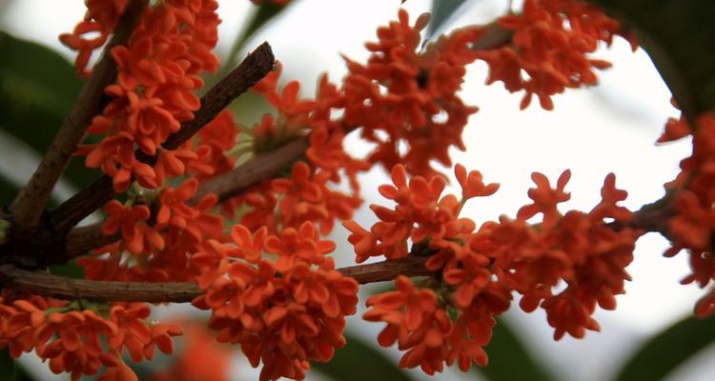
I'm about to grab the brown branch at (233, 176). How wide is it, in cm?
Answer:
approximately 0.5 cm
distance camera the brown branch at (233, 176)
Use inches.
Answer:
approximately 12.4 in
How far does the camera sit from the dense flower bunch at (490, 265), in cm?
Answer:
approximately 25.6 cm
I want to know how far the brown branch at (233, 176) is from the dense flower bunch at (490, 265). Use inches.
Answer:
approximately 3.1 in
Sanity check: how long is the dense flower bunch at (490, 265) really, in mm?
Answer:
approximately 48 mm
